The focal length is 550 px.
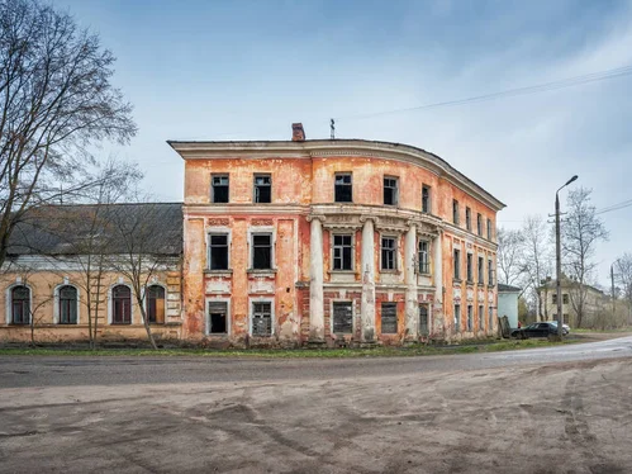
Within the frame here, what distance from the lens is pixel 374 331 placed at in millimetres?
26319

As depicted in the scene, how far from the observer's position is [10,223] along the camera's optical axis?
22.7 metres

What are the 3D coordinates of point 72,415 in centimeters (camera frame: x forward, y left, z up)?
(843, 372, -272)

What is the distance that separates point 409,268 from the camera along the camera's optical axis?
27.8 meters

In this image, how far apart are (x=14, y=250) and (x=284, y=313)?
1547 cm

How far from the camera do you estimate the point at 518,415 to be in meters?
8.32

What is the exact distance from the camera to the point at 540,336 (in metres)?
38.3

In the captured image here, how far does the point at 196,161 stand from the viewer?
2742 centimetres

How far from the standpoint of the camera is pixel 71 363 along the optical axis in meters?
16.9

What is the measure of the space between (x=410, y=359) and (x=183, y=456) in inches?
537

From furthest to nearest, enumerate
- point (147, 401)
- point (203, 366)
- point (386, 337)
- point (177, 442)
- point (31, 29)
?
1. point (386, 337)
2. point (31, 29)
3. point (203, 366)
4. point (147, 401)
5. point (177, 442)

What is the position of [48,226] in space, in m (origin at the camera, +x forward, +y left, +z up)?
(23.45, 11.36, 0.46)

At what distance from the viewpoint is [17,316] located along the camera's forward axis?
1164 inches

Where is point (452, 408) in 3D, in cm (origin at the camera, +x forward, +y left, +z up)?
(886, -224, -280)

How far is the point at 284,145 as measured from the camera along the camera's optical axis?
27.0 m

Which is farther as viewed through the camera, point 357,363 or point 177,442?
point 357,363

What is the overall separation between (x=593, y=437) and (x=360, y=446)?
304cm

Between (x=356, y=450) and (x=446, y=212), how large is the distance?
27.4 metres

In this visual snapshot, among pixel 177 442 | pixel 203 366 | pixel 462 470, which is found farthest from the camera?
pixel 203 366

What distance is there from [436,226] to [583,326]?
128 feet

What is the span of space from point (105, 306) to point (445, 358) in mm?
18412

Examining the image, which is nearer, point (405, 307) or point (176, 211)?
point (405, 307)

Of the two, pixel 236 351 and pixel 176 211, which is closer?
pixel 236 351
